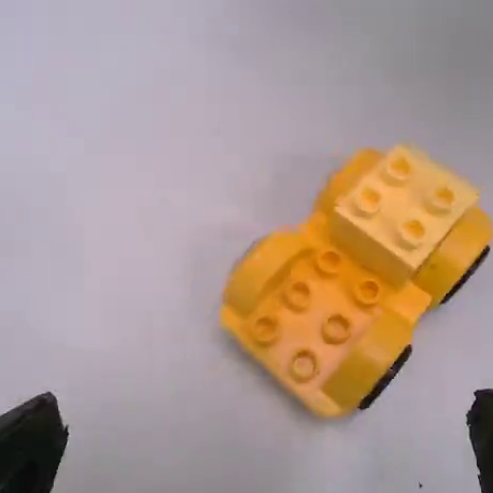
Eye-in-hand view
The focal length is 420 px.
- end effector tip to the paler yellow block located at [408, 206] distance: 82 mm
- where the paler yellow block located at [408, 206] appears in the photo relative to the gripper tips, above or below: above
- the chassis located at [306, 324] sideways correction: 13 mm right
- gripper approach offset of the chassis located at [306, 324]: 45 mm
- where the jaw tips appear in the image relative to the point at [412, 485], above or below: above
